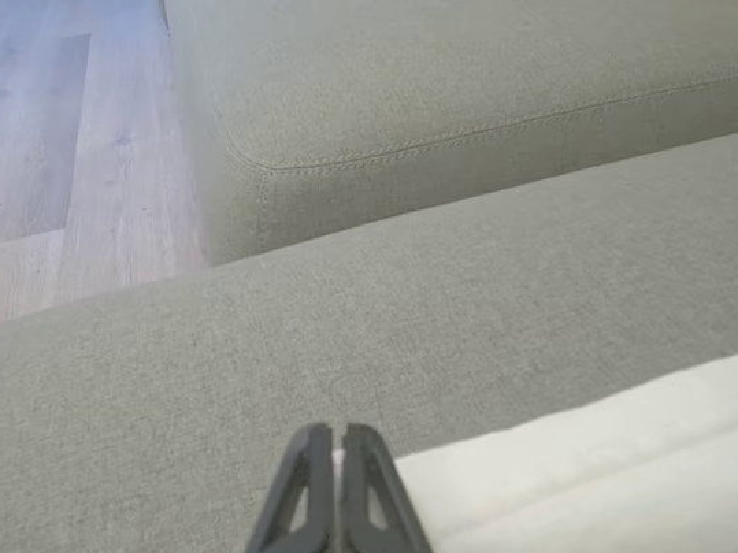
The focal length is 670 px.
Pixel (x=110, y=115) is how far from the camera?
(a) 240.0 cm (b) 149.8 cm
b
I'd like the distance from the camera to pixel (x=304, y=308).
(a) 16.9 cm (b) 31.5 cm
b
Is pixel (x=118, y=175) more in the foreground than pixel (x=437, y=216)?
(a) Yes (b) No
b
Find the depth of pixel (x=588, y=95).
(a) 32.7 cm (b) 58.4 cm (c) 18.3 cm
b
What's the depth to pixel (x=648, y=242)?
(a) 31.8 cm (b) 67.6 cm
a
